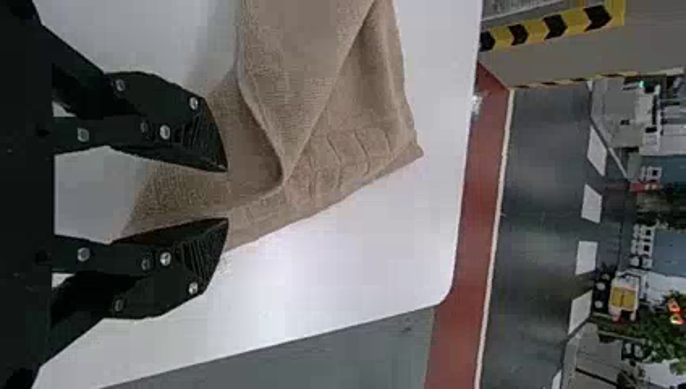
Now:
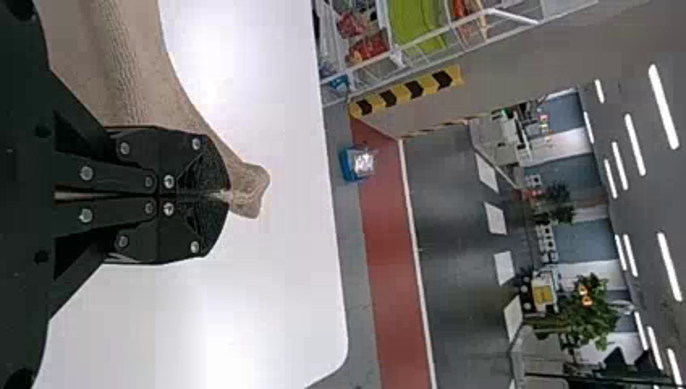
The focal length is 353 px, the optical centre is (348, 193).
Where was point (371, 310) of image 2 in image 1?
hidden
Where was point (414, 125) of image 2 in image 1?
[537, 74]
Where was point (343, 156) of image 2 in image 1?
hidden
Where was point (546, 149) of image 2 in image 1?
[680, 140]
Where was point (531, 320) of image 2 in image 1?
[599, 319]
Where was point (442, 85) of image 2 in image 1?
[594, 24]
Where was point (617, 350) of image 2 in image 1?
out of view
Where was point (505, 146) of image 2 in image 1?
[629, 126]
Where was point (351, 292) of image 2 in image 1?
hidden
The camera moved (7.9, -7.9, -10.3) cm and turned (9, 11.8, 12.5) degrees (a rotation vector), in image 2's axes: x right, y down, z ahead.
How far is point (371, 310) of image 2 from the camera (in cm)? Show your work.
Same point in image 1: hidden, so can't triangulate
Estimated depth ≈ 231.1 cm
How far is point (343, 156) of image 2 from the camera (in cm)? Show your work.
Same point in image 1: hidden, so can't triangulate
Estimated depth ≈ 225.9 cm
